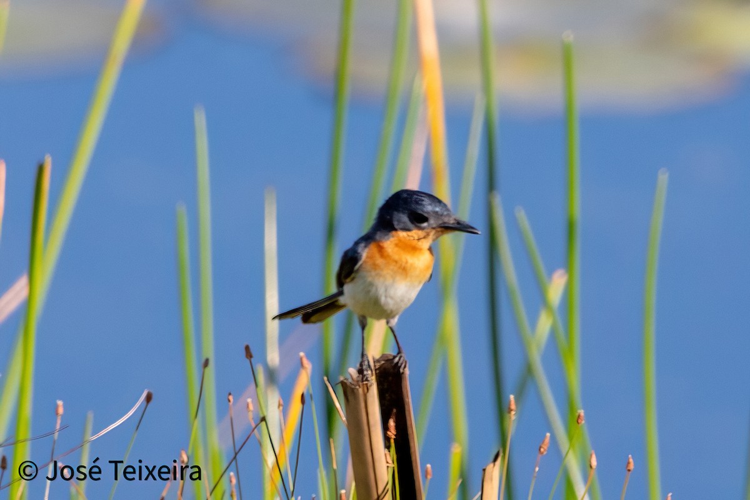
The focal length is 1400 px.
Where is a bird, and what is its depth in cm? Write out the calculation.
Position in the image: (386, 264)
Endpoints: (317, 322), (440, 199)
Size in pixels = sqrt((440 - 317)**2 + (322 - 199)**2) = 174 px
Physical size ~ 8.1 cm
Distance = focal length * physical size / size in pixels = 1400 * 8.1 / 174 = 65.2 cm
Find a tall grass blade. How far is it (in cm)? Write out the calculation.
Position in the image: (206, 294)
Endpoints: (200, 109), (218, 495)
Size in pixels = sqrt((218 - 200)**2 + (495 - 109)**2) = 386 px
Physical size ~ 18.3 cm
Distance = focal length * physical size / size in pixels = 1400 * 18.3 / 386 = 66.4 cm
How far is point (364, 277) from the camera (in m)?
0.655
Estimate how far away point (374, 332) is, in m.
0.717
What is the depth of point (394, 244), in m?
0.663
